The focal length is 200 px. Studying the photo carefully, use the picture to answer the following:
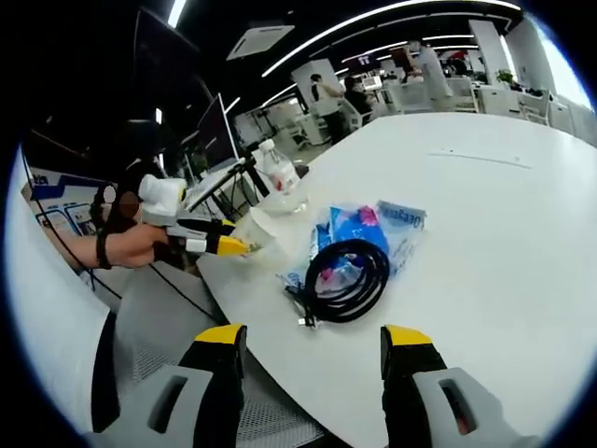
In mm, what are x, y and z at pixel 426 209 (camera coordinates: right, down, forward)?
(197, -41, 284)

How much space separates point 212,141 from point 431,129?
826 millimetres

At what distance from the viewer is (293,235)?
39.2 cm

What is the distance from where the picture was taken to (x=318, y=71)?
3.451 m

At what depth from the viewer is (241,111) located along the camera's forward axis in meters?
3.982

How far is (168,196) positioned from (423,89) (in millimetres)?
2703

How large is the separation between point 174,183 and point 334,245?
0.840 feet

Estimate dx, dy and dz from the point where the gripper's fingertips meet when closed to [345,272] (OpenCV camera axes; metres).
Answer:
(0.031, -0.012, 0.094)

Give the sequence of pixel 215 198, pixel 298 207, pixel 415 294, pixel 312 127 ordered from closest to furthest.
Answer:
pixel 415 294 < pixel 298 207 < pixel 215 198 < pixel 312 127

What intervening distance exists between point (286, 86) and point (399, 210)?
5.240 metres

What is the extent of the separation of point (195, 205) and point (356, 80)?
369.8cm

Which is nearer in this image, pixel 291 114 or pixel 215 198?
pixel 215 198

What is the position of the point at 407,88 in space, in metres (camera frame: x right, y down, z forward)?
(1.239, -1.836, 1.732)

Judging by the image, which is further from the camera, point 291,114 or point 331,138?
point 291,114

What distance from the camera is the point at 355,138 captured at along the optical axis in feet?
2.529

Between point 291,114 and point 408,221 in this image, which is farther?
point 291,114

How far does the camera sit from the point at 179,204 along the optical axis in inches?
10.09

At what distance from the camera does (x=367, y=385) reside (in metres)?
0.142

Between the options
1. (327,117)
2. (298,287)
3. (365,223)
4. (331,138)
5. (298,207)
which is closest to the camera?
(298,287)

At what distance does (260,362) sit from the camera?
0.675 ft

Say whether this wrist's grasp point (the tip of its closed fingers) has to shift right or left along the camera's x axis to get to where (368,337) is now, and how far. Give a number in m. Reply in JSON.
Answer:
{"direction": "right", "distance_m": 0.053}

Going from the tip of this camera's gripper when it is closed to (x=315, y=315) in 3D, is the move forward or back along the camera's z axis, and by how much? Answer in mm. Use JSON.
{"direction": "forward", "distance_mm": 84}

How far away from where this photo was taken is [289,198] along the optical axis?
1.429 feet

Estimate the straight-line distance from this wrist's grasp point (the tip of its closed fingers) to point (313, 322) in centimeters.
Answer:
9.1

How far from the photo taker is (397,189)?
0.362 metres

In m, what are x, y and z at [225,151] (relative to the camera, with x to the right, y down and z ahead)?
(-0.278, -0.277, 0.577)

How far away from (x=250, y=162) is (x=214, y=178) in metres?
0.141
